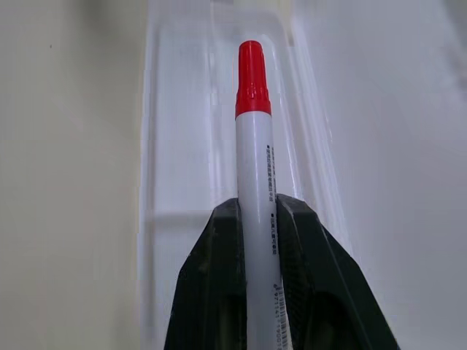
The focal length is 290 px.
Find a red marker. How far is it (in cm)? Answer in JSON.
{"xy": [266, 332], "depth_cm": 7.9}
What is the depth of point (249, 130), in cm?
9.8
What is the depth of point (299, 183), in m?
0.165
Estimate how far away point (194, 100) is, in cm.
17.2
